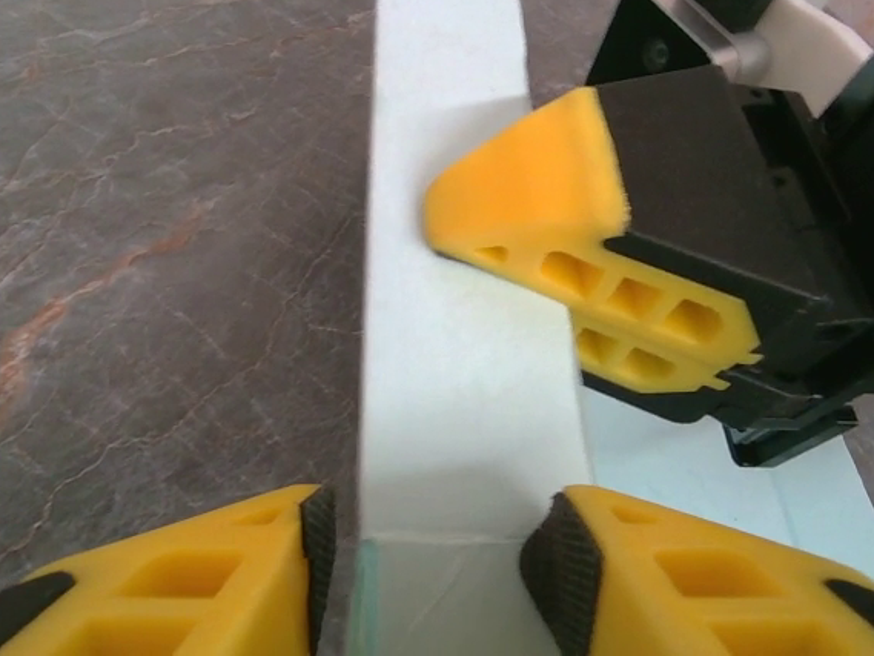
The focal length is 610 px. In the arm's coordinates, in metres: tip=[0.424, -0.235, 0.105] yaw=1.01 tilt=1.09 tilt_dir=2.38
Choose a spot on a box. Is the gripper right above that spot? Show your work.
Box: at (469, 380)
Where the gripper would land: (444, 512)
Error right in the picture ≈ 0.003 m
Error up in the picture ≈ 0.022 m
Picture right, in the arm's axes = (cos(yaw), sin(yaw)) = (cos(1.01), sin(1.01)) = (0.532, 0.847)
Picture up, in the arm's axes = (-sin(yaw), cos(yaw)) = (-0.847, 0.532)
Move = error right * picture right + error up * picture up = 0.003 * (0.532, 0.847) + 0.022 * (-0.847, 0.532) = (-0.017, 0.014) m
Target = tip + move = (0.424, -0.235) + (-0.017, 0.014) = (0.407, -0.221) m
Length of the move = sqrt((-0.017)^2 + 0.014^2) = 0.022 m
Lined up (within 0.02 m)? 0.022 >= 0.02, so no
